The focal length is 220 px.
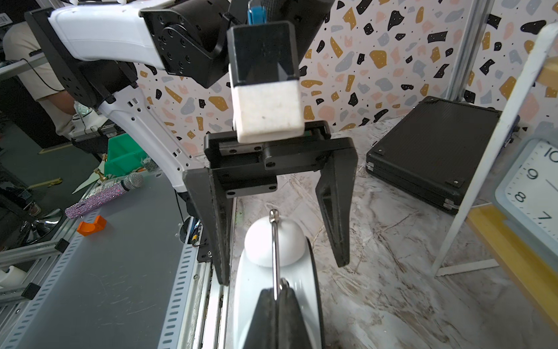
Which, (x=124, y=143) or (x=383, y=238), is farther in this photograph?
(x=124, y=143)

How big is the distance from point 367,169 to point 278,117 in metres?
0.519

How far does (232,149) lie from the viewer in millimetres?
170

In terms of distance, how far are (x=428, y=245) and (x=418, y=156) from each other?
0.180 meters

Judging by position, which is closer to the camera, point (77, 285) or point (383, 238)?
point (383, 238)

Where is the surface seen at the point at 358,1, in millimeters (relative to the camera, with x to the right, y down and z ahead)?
(206, -415, 573)

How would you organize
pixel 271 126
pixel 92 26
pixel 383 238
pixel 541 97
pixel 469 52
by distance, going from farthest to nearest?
1. pixel 469 52
2. pixel 541 97
3. pixel 383 238
4. pixel 92 26
5. pixel 271 126

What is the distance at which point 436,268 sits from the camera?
0.372 m

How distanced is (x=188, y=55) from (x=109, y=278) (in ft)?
1.818

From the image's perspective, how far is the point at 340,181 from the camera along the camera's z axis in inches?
6.63

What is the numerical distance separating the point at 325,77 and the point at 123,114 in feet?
1.788

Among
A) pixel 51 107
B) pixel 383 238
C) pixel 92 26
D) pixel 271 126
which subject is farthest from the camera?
pixel 51 107

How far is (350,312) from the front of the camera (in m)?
0.379

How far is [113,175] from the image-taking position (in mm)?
791

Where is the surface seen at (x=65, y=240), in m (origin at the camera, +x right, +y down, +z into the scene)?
(-0.629, 0.180, 0.656)

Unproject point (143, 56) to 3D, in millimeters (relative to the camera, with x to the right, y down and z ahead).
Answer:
(-165, -133, 268)

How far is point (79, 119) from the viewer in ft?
3.699

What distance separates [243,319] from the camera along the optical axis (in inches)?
3.38

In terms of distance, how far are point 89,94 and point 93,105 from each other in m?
0.016

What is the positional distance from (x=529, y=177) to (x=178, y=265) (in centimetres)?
60.2

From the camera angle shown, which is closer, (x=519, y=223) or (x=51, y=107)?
(x=519, y=223)

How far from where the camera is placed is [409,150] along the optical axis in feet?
1.692

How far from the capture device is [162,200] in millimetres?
680
